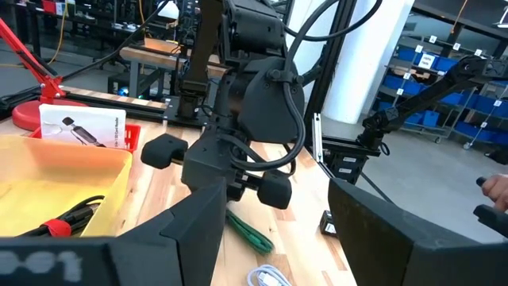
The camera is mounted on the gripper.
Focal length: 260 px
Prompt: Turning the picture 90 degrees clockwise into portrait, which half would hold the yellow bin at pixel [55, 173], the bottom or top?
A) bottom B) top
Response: B

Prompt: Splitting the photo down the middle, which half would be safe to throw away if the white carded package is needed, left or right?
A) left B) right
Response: B

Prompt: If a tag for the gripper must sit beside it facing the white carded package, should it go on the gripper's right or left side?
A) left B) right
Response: A

